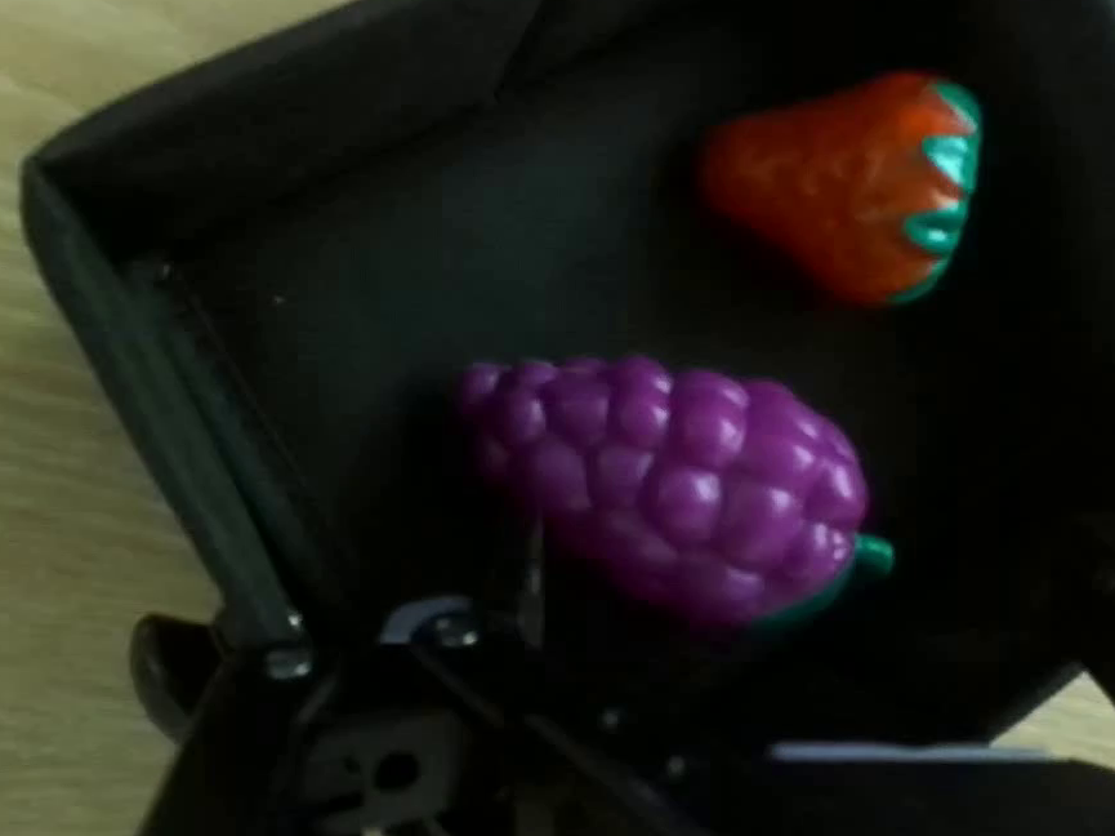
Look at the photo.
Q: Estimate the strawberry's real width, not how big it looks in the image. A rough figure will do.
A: Best guess: 5 centimetres.
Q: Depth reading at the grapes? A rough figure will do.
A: Somewhere near 16 centimetres.
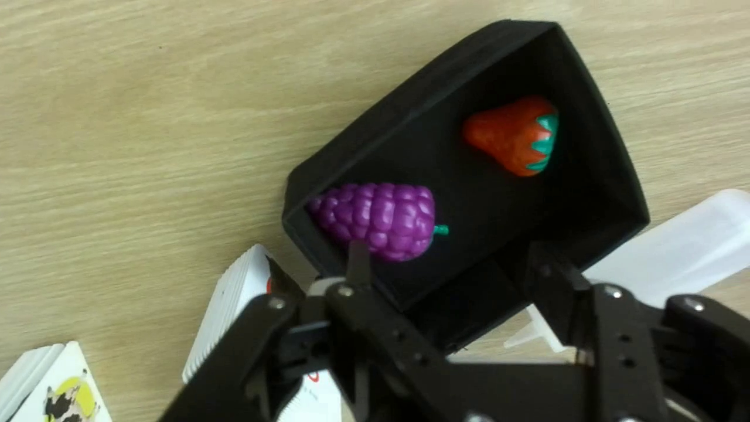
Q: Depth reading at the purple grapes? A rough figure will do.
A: Somewhere near 24 centimetres.
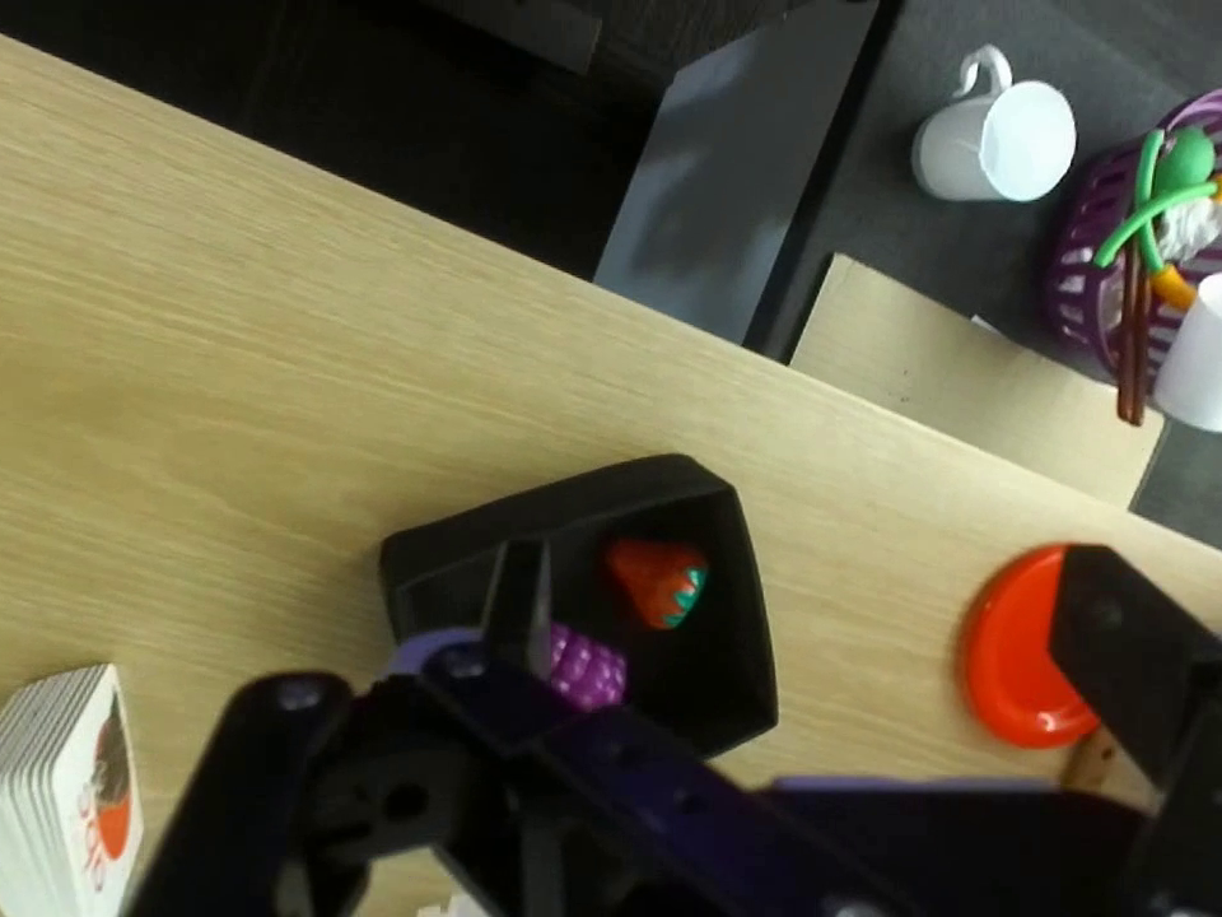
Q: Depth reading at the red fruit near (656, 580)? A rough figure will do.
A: Somewhere near 46 centimetres.
